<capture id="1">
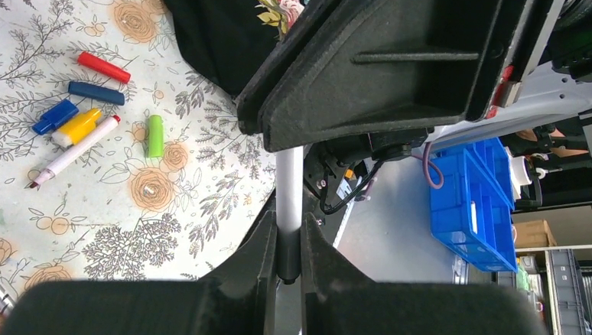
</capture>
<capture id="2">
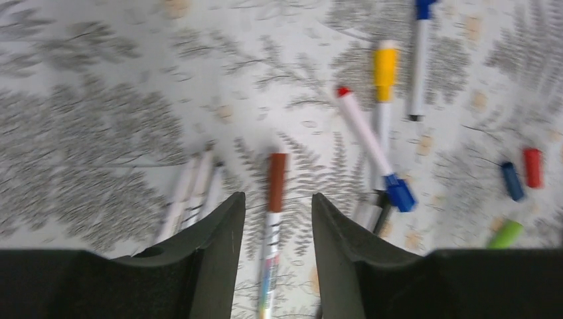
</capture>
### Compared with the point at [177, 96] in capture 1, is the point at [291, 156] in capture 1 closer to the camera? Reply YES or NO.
YES.

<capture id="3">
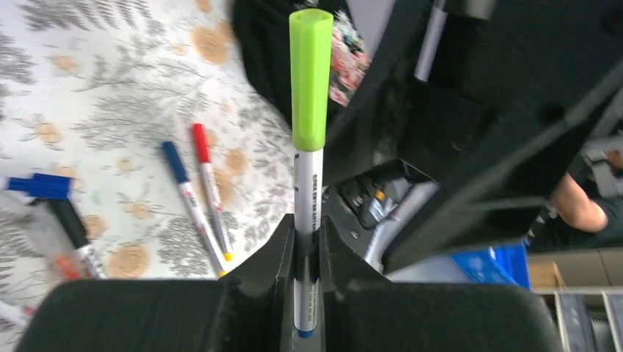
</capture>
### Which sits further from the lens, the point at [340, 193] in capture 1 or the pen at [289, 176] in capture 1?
The point at [340, 193] in capture 1.

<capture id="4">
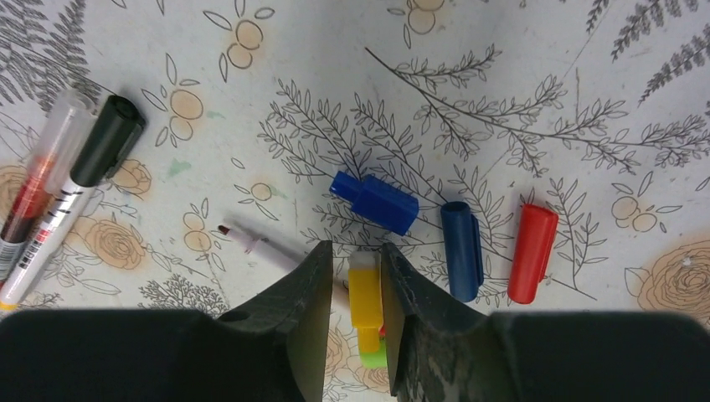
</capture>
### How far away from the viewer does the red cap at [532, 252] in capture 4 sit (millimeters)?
137 mm.

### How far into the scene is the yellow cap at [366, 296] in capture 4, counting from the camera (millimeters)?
143 mm.

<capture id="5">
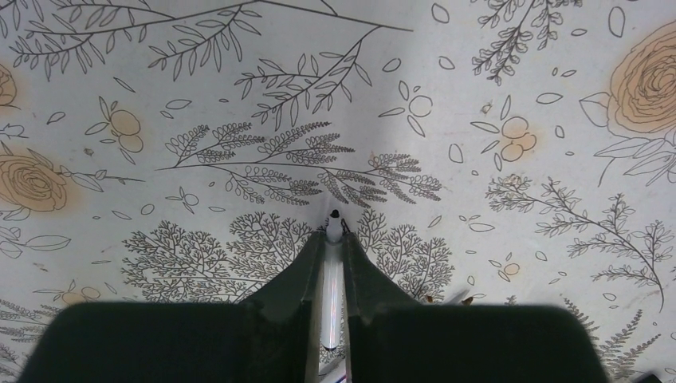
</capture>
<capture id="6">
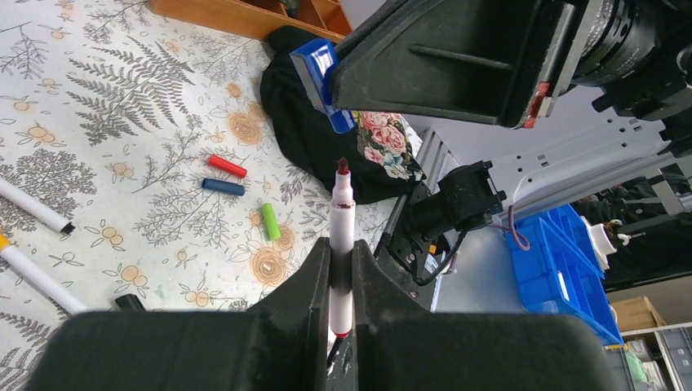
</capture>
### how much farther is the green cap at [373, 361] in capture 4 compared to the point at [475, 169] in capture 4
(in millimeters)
34 mm.

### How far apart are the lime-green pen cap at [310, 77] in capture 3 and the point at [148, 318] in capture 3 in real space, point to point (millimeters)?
76 mm.

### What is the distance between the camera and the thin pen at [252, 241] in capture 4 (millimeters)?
160 mm.

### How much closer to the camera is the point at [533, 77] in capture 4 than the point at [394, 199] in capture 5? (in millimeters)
21 mm.

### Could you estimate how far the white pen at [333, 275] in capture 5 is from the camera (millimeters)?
152 mm.

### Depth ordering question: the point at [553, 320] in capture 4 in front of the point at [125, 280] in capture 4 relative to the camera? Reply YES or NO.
YES.

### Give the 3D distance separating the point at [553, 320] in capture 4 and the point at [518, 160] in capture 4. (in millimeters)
109 mm.

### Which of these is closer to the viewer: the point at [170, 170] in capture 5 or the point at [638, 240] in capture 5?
The point at [170, 170] in capture 5.

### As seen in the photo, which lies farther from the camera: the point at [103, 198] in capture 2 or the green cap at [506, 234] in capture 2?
The green cap at [506, 234] in capture 2.

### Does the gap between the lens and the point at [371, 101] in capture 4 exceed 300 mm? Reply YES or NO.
NO.

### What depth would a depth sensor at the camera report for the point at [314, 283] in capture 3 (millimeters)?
122 mm.

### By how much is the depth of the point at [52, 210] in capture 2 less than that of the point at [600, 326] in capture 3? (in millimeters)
3053 mm.

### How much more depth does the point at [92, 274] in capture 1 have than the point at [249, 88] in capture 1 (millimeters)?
152 mm.

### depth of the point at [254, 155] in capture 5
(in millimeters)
130 mm.

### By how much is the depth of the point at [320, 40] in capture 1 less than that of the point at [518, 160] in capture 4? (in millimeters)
36 mm.

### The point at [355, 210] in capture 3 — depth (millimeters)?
482 mm.

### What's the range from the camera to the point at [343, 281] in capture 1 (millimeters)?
74 mm.

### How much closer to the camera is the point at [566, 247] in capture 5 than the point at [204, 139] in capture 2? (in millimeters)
26 mm.

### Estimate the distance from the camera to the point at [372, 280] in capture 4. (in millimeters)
143 mm.

